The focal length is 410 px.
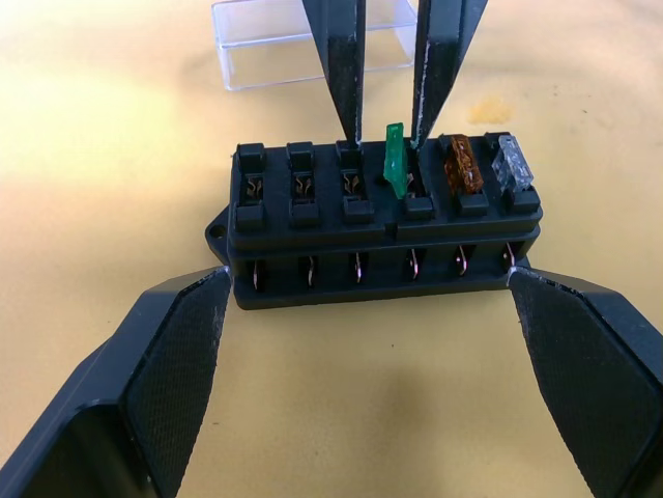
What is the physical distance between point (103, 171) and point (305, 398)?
4.93 inches

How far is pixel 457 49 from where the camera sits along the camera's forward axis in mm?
113

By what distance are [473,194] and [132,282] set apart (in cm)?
12.1

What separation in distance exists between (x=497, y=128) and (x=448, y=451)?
143 millimetres

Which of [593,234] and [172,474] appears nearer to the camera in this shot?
[172,474]

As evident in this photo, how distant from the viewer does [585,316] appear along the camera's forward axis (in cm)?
7.2

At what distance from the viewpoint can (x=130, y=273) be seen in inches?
5.78

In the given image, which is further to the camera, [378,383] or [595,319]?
[378,383]

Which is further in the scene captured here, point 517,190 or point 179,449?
point 517,190

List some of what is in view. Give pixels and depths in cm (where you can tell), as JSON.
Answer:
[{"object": "amber-brown fuse", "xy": [460, 164], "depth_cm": 13.3}, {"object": "clear cover", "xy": [308, 42]}, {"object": "clear grey fuse", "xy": [514, 164]}, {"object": "fuse box", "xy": [378, 224], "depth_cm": 12.6}, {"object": "green fuse", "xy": [396, 162], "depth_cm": 13.1}]

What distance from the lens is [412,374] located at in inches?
5.12

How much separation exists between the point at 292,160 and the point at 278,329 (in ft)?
0.188

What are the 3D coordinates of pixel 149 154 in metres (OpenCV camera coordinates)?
(-0.079, -0.040, 0.176)

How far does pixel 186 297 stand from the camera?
76 millimetres

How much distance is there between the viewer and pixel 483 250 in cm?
13.9

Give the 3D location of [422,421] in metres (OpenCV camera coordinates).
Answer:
(0.027, 0.052, 0.121)

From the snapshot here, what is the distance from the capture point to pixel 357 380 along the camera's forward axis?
12.9cm

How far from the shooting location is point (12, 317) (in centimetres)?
13.5
